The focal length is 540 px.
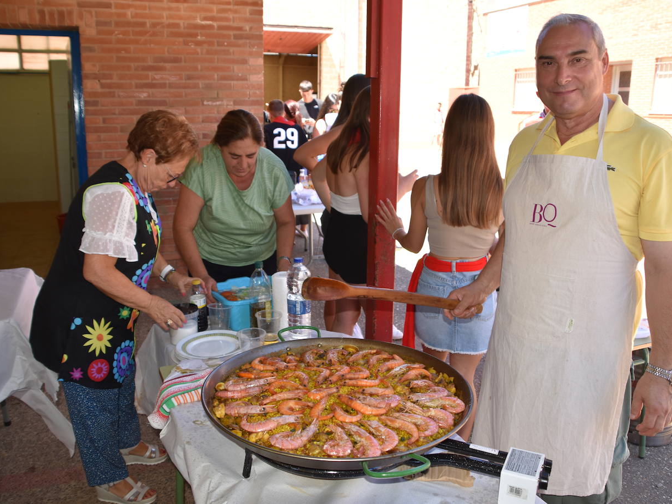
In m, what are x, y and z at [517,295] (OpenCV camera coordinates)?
(0.68, 0.16, 2.02)

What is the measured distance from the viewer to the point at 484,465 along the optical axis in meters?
1.29

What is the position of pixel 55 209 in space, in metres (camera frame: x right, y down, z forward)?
(-6.28, -0.96, 12.00)

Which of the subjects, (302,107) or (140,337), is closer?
(140,337)

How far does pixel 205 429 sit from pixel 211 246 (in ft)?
5.96

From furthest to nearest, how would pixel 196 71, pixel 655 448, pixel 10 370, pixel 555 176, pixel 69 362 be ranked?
pixel 196 71 > pixel 655 448 > pixel 10 370 > pixel 69 362 > pixel 555 176

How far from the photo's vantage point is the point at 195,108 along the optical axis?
21.2 ft

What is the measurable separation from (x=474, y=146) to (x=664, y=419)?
158 centimetres

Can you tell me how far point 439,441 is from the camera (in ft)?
4.53

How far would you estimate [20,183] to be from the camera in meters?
12.8

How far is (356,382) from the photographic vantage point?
6.07ft

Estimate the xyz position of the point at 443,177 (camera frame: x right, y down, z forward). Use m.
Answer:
(0.58, -0.40, 2.91)

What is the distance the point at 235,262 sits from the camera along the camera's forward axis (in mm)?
3448

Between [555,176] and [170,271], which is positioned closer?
[555,176]

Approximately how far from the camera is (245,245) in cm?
343

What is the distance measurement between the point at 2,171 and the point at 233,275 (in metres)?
11.7

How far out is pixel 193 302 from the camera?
8.35 feet

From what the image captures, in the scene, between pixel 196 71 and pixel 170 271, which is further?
pixel 196 71

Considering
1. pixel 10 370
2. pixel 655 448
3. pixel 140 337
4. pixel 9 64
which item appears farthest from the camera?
pixel 9 64

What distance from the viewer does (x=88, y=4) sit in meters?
5.93

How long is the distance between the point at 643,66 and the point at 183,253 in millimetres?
18318

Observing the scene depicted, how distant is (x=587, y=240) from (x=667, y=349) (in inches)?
16.6

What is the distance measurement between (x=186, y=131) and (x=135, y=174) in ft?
0.99
